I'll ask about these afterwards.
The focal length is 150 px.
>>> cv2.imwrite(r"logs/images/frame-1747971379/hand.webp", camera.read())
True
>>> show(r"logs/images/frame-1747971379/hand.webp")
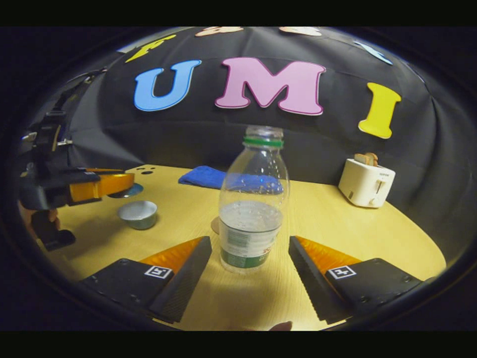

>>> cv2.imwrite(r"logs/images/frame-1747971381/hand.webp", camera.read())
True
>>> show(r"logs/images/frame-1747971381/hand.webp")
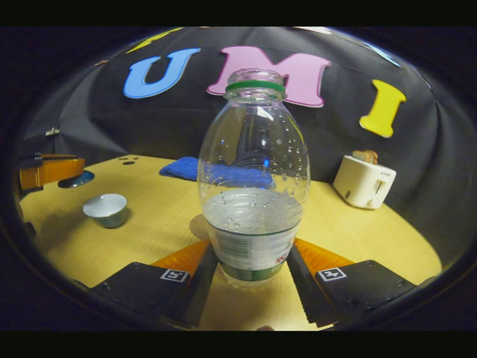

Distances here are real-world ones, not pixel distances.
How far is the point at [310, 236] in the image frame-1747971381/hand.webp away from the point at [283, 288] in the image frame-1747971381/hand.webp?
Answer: approx 13.2 cm
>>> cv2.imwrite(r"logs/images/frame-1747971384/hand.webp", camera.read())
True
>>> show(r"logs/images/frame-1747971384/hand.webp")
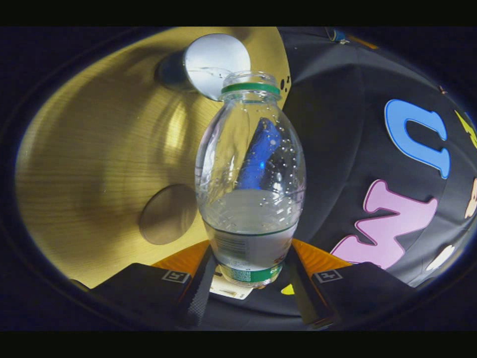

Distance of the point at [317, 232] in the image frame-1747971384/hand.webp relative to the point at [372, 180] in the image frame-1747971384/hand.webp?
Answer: Roughly 28.2 cm in a straight line.
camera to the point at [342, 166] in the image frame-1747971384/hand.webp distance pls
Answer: About 40.3 cm.
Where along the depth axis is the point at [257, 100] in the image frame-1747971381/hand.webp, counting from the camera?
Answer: Approximately 7.5 cm.
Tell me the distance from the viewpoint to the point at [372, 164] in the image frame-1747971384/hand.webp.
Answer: 33.9 cm, roughly.
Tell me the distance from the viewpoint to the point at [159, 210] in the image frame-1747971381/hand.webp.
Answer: Looks like 26.2 cm.
